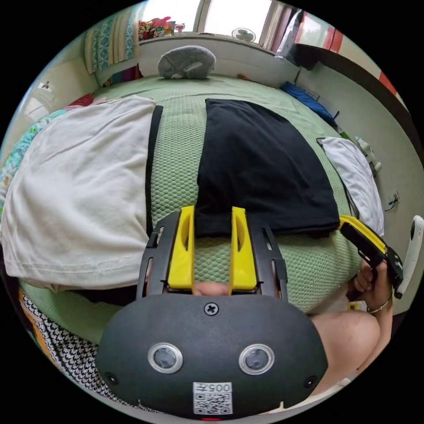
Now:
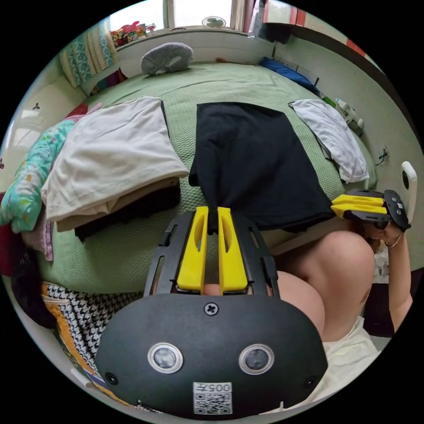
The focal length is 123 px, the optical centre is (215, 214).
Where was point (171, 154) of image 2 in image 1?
[130, 233]
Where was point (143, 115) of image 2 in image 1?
[115, 128]
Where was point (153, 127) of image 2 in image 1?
[121, 153]
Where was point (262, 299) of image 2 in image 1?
on the gripper
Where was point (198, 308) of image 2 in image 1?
on the gripper
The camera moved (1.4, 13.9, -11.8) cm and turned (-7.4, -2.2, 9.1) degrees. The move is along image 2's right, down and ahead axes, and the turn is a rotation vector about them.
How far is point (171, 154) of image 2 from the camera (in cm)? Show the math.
Match in image 1: (130, 233)
Lens distortion: too large to triangulate
Depth by eye ≈ 22.5 cm
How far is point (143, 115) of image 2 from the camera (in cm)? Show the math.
Match in image 1: (115, 128)
Lens distortion: too large to triangulate
Depth by eye ≈ 24.2 cm
